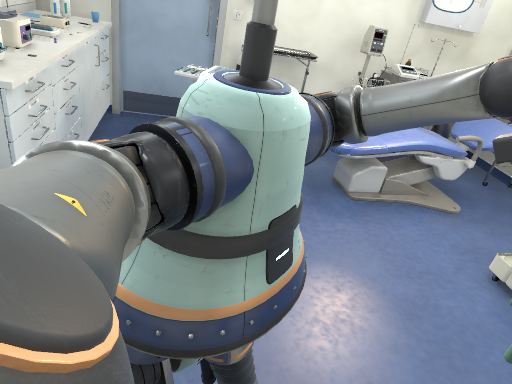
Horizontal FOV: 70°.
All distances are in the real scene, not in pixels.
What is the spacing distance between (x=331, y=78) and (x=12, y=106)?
10.608 feet

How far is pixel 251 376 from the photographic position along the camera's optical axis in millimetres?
887

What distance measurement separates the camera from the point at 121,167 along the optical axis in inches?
10.35

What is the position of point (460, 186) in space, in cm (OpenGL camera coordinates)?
(214.1, 5.8, -381.8)

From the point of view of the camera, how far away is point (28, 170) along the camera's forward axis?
139mm

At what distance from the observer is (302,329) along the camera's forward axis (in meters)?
1.80

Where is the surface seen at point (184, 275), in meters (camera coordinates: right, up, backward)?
(-0.090, -0.105, -0.458)

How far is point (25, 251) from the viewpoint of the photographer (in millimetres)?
54

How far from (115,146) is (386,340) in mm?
1882

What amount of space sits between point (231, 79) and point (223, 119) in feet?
0.23

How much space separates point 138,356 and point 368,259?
2.04 m

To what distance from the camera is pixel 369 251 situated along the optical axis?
8.160 feet

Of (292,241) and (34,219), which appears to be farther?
(292,241)

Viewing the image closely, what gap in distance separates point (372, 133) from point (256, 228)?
0.947 feet

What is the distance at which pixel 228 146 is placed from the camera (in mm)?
394

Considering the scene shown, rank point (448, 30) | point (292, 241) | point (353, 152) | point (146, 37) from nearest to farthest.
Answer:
point (292, 241)
point (353, 152)
point (146, 37)
point (448, 30)

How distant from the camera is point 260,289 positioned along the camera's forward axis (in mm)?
507

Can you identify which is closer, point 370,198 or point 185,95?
point 185,95

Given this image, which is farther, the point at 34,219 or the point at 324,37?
the point at 324,37

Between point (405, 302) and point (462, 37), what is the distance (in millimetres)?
3360

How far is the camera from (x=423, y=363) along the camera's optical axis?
175.0cm

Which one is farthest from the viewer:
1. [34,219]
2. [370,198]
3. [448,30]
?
[448,30]

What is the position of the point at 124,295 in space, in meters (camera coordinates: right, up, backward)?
(-0.170, -0.134, -0.471)
